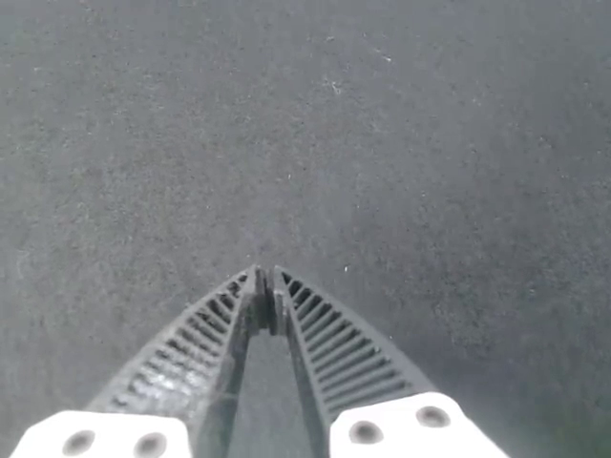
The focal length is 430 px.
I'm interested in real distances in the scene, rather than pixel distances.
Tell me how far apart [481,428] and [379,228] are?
3.14 inches

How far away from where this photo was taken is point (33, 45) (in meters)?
0.238

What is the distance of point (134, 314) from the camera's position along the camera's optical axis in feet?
0.595

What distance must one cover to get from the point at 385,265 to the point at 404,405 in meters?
0.095

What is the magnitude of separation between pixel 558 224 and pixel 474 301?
1.76 inches

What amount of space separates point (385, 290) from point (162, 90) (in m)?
0.145

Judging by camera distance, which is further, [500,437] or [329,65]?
[329,65]

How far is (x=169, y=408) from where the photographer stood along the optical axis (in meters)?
0.082

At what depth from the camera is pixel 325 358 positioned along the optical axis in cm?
9.6

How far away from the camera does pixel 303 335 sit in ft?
0.340

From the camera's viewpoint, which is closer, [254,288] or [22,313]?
[254,288]

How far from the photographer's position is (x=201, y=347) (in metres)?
0.099

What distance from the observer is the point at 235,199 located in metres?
0.191

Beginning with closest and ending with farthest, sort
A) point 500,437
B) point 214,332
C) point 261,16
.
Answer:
point 214,332
point 500,437
point 261,16

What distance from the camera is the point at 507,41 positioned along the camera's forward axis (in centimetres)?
19.7

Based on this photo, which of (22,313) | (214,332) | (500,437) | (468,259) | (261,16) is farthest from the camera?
(261,16)

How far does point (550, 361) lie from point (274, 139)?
0.140 meters

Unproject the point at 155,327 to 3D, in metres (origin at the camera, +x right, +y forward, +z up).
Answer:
(-0.059, 0.178, -0.043)

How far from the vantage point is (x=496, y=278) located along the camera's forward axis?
0.541ft

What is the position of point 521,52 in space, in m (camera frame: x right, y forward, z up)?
(0.099, 0.194, 0.076)

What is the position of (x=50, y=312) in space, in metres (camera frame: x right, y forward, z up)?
(-0.107, 0.187, -0.039)

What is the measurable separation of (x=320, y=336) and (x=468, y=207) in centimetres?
10.2

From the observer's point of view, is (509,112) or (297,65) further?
(297,65)
